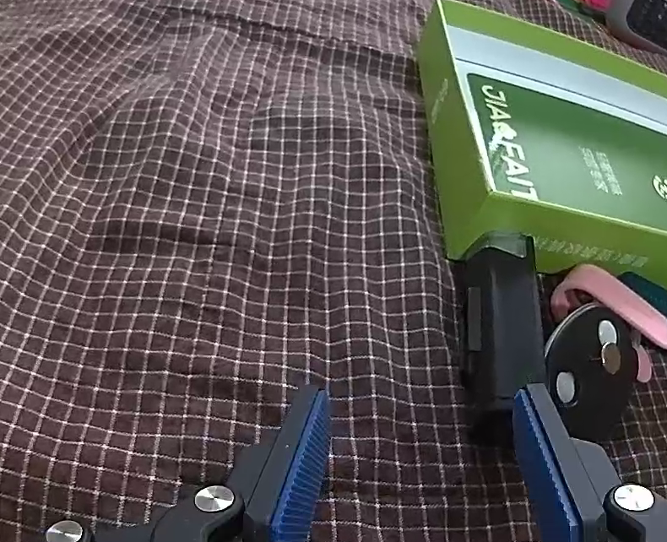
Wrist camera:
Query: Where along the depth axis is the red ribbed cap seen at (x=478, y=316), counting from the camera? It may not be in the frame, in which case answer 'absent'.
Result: absent
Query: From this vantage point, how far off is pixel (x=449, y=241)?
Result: 0.177 m.
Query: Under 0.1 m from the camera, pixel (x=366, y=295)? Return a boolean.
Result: False
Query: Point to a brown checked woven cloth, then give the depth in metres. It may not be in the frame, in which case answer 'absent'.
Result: (x=125, y=197), 0.171 m
